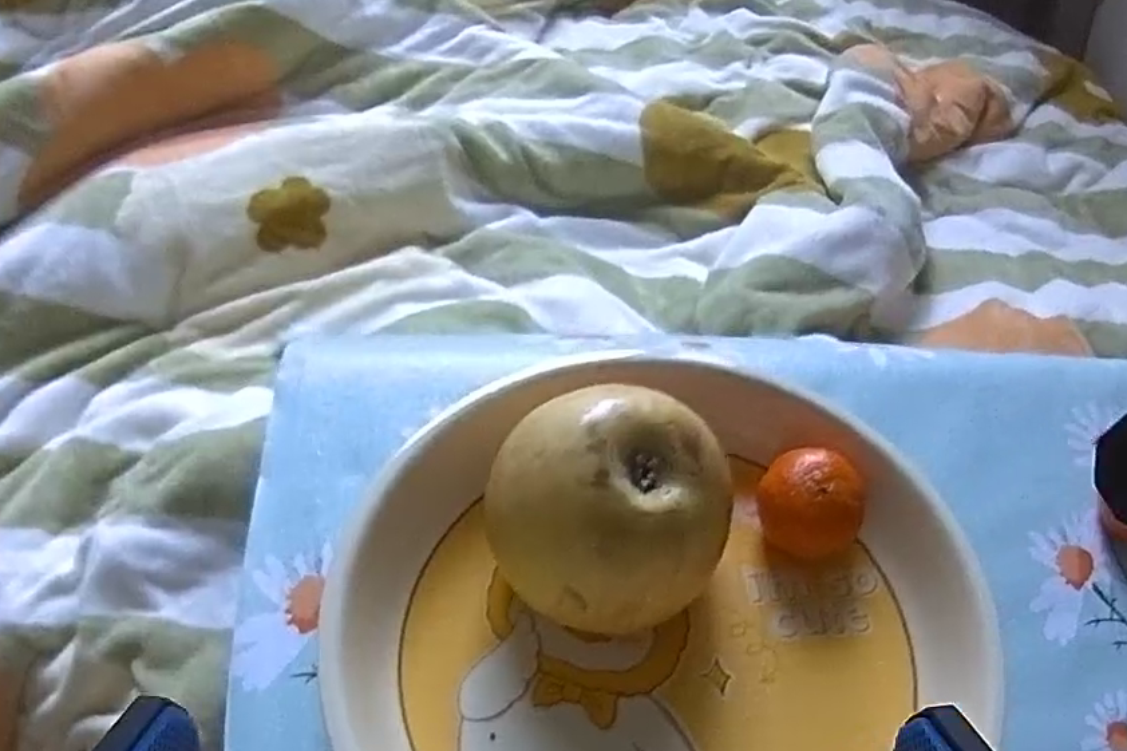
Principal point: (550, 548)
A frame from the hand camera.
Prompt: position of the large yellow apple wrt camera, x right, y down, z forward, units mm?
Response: [15, 5, 211]

